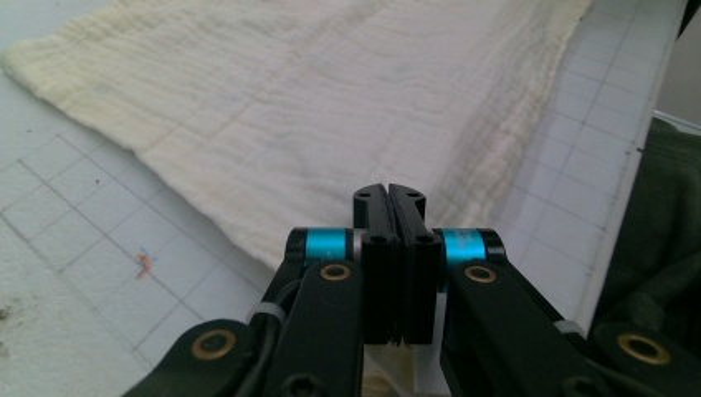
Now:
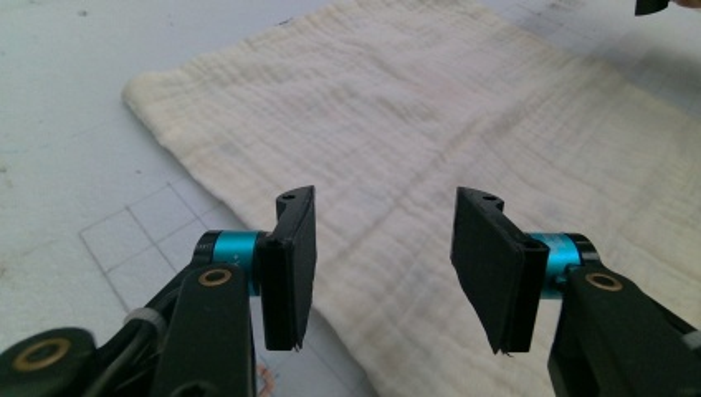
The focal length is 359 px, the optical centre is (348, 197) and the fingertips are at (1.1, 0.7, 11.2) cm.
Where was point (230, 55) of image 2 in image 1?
[102, 13]
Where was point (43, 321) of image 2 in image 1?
out of view
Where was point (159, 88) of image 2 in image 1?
[32, 51]
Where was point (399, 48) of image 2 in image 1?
out of view
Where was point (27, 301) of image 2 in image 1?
out of view
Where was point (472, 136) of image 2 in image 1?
[326, 32]
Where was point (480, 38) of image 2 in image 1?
out of view
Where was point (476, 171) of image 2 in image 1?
[328, 56]
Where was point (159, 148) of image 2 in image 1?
[39, 101]
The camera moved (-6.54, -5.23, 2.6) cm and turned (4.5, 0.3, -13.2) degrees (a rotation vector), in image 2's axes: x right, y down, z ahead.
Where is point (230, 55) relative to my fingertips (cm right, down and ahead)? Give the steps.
Same point in image 1: (102, 13)
Lens distortion: small
With the camera's turn undone = (102, 13) rotated by (-4.5, -0.3, 13.2) degrees = (153, -2)
Disparity in x = 153 - 230 = -77 px
Pixels from centre = 153 - 348 = -195 px
Depth = (focal length * move right - pixels from centre * move ahead) / disparity = (359 * (-6.54) - (-195) * 2.6) / (-77) = (-2347.86 - (-507)) / (-77) = -1840.86 / (-77) = 23.9 cm
Right of the camera = (x - centre x) * depth / focal length = (230 - 348) * 23.9 / 359 = -7.9 cm
Down from the camera = (y - centre y) * depth / focal length = (55 - 197) * 23.9 / 359 = -9.5 cm
Offset = (right, down, depth) - fingertips = (-7.9, -9.5, 23.9) - (1.1, 0.7, 11.2) = (-9.0, -10.2, 12.7) cm
Would the fingertips close on that exact spot? no
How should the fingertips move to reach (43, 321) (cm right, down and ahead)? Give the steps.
Same point in image 1: out of view, so can't triangulate
Depth by eye ~ 12.2 cm
Right of the camera ~ -10.5 cm
Down from the camera ~ 4.3 cm
Offset = (right, down, depth) - fingertips = (-10.5, 4.3, 12.2) - (1.1, 0.7, 11.2) = (-11.6, 3.6, 1.0) cm
Would the fingertips close on that exact spot? no
